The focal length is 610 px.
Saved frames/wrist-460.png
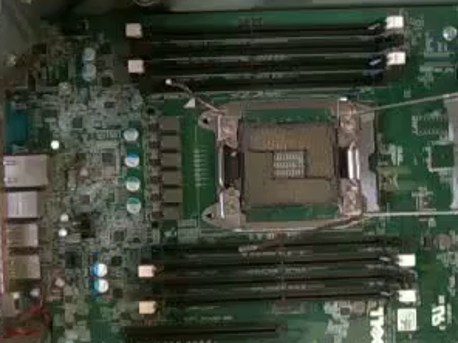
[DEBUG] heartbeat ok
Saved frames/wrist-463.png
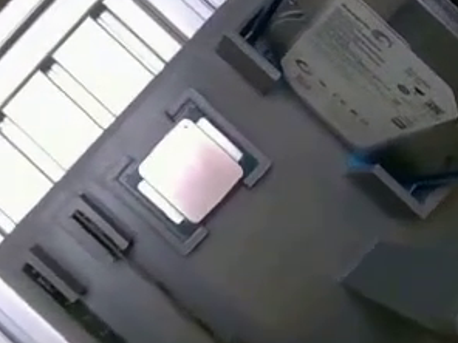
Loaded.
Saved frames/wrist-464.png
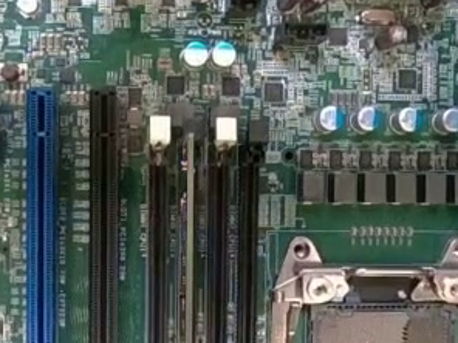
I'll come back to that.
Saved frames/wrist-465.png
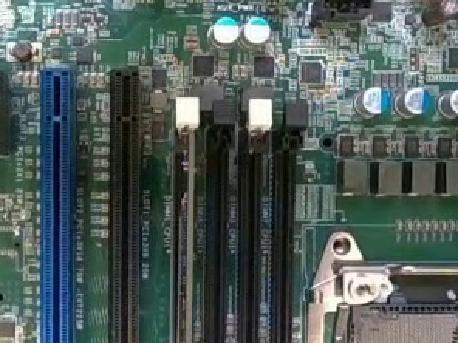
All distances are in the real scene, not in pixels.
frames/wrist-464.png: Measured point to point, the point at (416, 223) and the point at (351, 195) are 1.1 inches apart.
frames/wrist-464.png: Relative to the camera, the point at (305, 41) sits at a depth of 8.2 inches.
